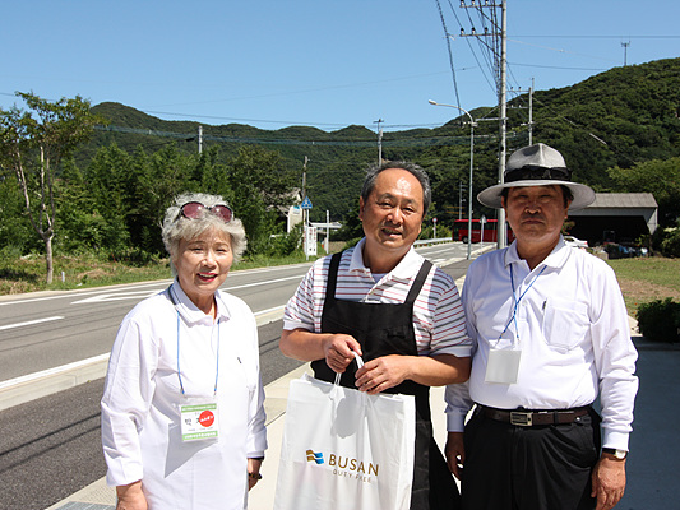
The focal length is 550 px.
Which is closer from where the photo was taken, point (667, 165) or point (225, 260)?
point (225, 260)

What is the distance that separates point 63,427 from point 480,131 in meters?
65.5

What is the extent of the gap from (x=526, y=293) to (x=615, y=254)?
37850 mm

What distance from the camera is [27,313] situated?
12204 millimetres

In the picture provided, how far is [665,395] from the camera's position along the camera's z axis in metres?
5.57

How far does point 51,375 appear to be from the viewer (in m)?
6.55

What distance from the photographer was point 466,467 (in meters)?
2.10

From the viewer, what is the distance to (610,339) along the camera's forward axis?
77.9 inches

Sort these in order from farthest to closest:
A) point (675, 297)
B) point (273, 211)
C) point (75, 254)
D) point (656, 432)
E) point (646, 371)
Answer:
point (273, 211) → point (75, 254) → point (675, 297) → point (646, 371) → point (656, 432)

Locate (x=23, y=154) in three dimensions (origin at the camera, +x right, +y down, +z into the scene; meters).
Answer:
(-10.04, -3.18, 17.41)

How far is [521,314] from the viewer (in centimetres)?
203

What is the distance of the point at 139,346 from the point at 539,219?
155 centimetres

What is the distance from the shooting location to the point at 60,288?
17.5 metres

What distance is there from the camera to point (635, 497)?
135 inches

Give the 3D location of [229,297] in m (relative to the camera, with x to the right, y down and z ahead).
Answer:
(-0.46, 0.18, 2.25)

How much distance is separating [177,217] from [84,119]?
58.3 feet

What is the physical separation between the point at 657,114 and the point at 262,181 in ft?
172

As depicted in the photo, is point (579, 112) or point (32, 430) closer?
point (32, 430)

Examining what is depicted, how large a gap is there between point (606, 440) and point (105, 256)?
27259mm

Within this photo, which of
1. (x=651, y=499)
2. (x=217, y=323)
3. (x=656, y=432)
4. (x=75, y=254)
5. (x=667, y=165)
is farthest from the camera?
(x=667, y=165)

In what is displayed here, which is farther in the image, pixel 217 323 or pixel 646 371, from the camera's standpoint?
pixel 646 371

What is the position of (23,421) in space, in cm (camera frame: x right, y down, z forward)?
(-298, 157, 517)

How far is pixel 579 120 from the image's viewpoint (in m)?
64.6
